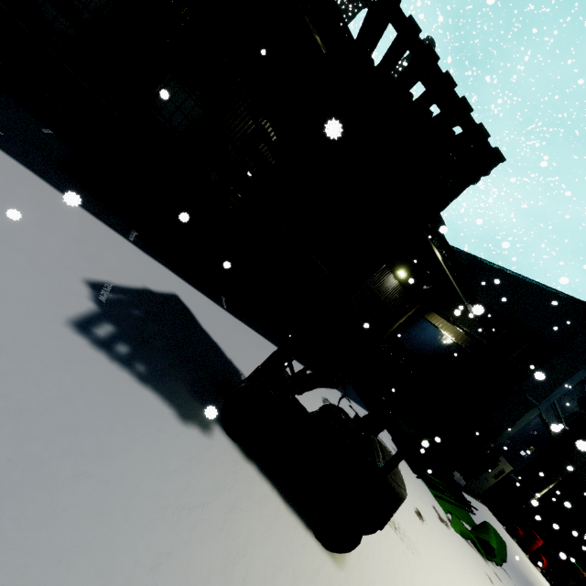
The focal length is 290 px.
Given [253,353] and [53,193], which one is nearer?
[53,193]

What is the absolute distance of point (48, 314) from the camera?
2.95 meters

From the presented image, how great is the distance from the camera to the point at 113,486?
7.34ft

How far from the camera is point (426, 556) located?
563 centimetres

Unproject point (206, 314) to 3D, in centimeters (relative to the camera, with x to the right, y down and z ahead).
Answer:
(-179, 45, 607)

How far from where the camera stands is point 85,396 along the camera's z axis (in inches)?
103

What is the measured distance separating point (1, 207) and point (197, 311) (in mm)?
3122

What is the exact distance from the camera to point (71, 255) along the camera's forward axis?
399 centimetres

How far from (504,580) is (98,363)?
12517mm

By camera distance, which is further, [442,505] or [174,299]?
[442,505]

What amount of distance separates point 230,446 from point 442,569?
5.59m

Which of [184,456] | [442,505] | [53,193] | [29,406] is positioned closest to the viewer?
[29,406]

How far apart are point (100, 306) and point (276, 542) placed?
336 cm

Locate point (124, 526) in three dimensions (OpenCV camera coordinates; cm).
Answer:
(-121, 167, 209)

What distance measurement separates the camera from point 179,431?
315 cm

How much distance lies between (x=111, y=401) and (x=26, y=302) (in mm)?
1281

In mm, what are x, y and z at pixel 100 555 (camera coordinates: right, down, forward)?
(-1227, 1670, 1865)

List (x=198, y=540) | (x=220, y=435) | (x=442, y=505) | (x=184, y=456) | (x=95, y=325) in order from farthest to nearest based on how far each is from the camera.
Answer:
(x=442, y=505), (x=220, y=435), (x=95, y=325), (x=184, y=456), (x=198, y=540)

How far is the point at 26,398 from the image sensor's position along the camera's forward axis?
2217 mm

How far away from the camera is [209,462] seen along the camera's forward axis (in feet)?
10.3

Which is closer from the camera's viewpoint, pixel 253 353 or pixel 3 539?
pixel 3 539

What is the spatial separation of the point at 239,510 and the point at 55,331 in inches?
101

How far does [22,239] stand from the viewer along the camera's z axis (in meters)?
3.47
